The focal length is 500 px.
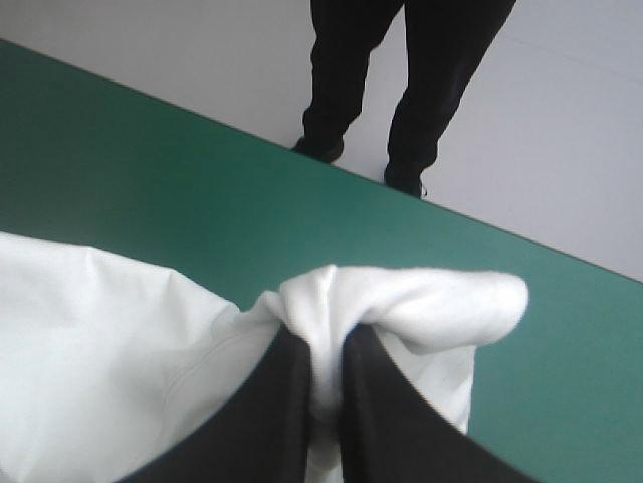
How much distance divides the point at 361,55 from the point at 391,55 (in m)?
0.667

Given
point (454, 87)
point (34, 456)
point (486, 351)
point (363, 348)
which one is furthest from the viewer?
point (454, 87)

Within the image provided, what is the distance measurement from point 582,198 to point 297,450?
1467mm

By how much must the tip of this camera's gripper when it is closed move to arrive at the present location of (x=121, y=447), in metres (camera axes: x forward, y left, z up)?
(0.128, 0.101, -0.082)

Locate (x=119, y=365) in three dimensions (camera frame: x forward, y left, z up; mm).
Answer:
(257, 103, -76)

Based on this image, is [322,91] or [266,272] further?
[322,91]

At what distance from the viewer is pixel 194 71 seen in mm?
1432

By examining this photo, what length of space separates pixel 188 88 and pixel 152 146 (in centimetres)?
95.1

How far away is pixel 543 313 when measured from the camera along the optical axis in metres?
0.466

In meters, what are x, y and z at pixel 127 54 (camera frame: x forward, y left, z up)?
(1.434, 0.554, 0.468)

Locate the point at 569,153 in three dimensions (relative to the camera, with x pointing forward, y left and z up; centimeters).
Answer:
(143.6, -71.4, 18.5)

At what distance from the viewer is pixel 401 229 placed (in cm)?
49.6

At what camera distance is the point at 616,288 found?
0.493m

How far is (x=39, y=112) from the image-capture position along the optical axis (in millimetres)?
514

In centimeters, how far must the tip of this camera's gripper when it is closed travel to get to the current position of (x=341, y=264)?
34.3

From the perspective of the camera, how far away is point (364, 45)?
0.910 meters

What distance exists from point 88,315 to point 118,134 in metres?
0.301

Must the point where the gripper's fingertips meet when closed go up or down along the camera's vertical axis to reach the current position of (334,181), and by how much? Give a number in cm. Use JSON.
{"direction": "up", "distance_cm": 7.0}

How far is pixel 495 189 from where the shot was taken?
132.0 cm

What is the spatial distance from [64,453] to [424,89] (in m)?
0.803

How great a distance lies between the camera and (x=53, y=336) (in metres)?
0.255

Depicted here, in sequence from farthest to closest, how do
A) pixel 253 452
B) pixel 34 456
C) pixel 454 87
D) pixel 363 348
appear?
1. pixel 454 87
2. pixel 34 456
3. pixel 363 348
4. pixel 253 452

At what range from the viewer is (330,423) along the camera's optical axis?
0.103m

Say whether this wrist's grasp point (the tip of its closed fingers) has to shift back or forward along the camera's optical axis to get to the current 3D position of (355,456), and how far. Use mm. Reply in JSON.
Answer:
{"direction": "back", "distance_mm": 46}

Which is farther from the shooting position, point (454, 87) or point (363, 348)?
point (454, 87)

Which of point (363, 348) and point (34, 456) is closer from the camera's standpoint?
point (363, 348)

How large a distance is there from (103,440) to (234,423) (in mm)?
217
